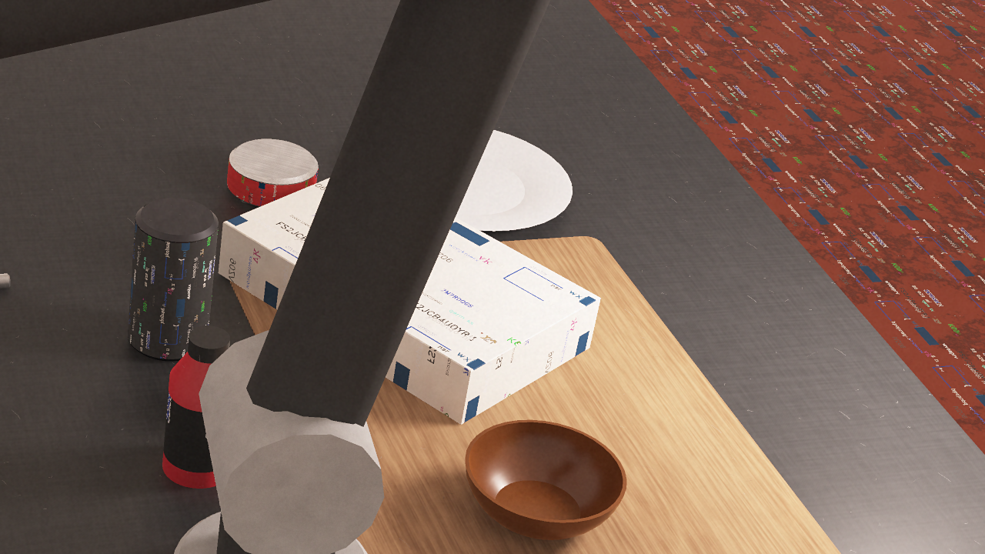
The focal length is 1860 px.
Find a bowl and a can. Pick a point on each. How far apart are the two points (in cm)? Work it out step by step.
Bowl: pixel (544, 478), depth ≈ 146.7 cm
Can: pixel (269, 171), depth ≈ 175.7 cm
Difference across the image ≈ 36.0 cm
Depth difference = 175.7 − 146.7 = 29.0 cm
Straight-line distance = √(difference across the image² + depth difference²) = √(36.0² + 29.0²) = 46.2 cm
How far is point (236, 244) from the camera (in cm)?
162.5
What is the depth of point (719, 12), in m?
4.289
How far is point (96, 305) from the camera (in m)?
1.585
